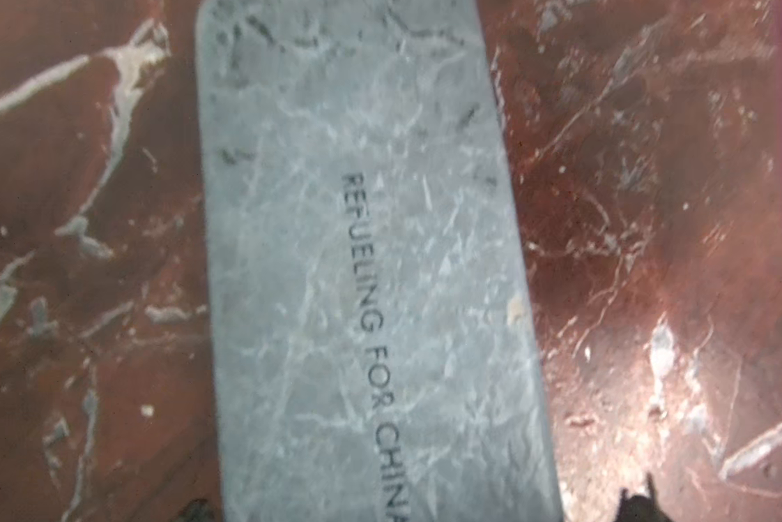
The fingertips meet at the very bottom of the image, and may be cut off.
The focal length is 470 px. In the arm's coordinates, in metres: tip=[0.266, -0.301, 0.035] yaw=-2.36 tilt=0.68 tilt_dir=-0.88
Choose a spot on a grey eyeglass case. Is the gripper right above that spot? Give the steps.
Grey eyeglass case: pixel (371, 298)
Spot straight below the gripper: (416, 515)
Error right in the picture ≈ -0.010 m
Error up in the picture ≈ 0.041 m
Picture right, in the arm's axes = (cos(yaw), sin(yaw)) = (cos(-2.36), sin(-2.36)) = (-0.710, -0.704)
Picture up, in the arm's axes = (-sin(yaw), cos(yaw)) = (0.704, -0.710)
Move = error right * picture right + error up * picture up = -0.010 * (-0.710, -0.704) + 0.041 * (0.704, -0.710) = (0.036, -0.022) m
Target = tip + move = (0.266, -0.301) + (0.036, -0.022) = (0.302, -0.323) m
Length of the move = sqrt(0.036^2 + (-0.022)^2) = 0.042 m
Lined up (within 0.02 m)? 0.042 >= 0.02, so no
